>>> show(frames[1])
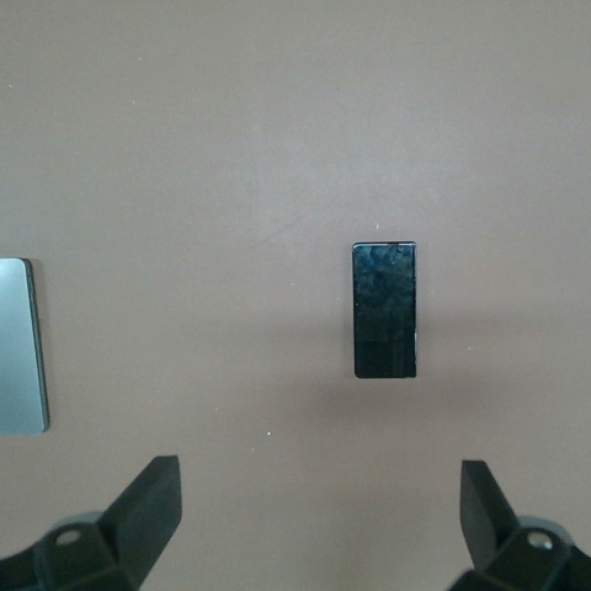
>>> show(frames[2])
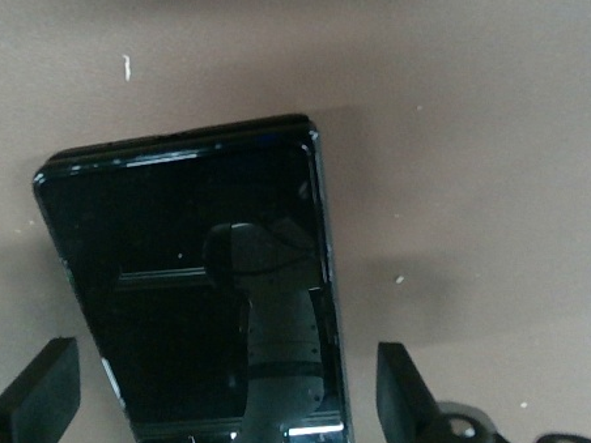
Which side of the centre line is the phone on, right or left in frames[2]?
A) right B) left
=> B
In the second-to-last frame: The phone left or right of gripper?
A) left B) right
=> B
